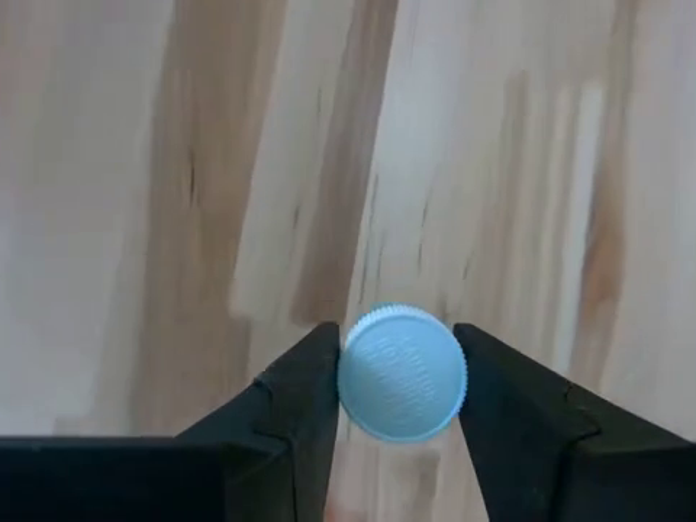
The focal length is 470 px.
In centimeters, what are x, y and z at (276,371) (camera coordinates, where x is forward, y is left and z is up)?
(7.8, 1.2, -1.8)

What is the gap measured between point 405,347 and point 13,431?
170 mm

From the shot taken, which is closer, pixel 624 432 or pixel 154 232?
pixel 624 432

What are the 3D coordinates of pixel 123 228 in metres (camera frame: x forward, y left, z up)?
(0.185, 0.087, 0.013)

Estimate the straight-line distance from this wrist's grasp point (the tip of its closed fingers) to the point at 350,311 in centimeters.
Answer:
7.5

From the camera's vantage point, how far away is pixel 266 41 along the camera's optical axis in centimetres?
19.1

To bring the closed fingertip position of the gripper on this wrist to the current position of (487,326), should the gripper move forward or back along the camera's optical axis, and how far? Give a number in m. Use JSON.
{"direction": "forward", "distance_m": 0.074}

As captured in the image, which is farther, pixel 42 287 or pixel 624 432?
pixel 42 287

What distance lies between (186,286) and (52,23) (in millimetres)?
119

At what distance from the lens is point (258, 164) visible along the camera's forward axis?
0.187 meters

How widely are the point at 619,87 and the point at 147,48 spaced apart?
0.194 m

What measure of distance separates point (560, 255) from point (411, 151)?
0.073 m

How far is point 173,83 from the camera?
18.9 cm

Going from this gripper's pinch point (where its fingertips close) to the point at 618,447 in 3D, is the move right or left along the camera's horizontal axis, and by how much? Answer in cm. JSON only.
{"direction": "right", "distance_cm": 1.9}

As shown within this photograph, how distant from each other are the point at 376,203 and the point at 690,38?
151 millimetres

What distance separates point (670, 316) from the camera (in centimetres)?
18.3

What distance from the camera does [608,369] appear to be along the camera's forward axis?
0.181m

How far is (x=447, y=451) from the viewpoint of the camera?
179 mm

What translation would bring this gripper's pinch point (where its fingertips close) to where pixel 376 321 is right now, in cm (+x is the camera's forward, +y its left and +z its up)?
(-1.9, 0.8, 0.8)

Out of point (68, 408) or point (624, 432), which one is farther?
point (68, 408)

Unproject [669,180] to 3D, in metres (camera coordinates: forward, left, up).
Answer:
(0.187, -0.132, 0.033)

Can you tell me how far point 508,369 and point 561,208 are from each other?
128 mm

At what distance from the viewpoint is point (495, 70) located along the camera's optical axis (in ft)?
0.625

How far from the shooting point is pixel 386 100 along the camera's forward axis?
0.621 ft

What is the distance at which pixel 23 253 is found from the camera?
184 mm
